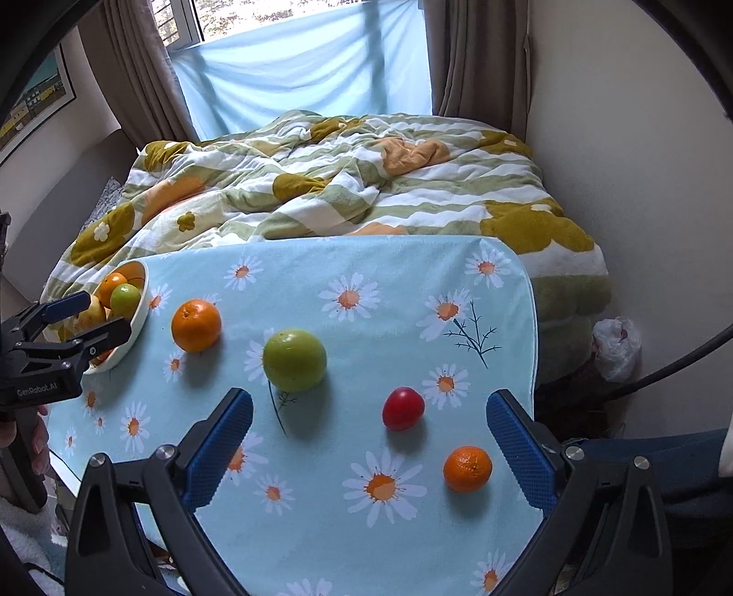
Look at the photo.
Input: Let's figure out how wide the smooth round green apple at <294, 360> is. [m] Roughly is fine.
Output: around 0.05 m
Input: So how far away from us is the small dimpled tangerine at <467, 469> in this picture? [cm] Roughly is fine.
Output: around 16 cm
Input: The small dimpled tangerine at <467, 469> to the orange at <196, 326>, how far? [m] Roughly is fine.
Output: around 0.27 m
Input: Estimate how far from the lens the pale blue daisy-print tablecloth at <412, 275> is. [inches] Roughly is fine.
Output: around 12 in
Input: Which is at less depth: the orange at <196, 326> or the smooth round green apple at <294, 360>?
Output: the smooth round green apple
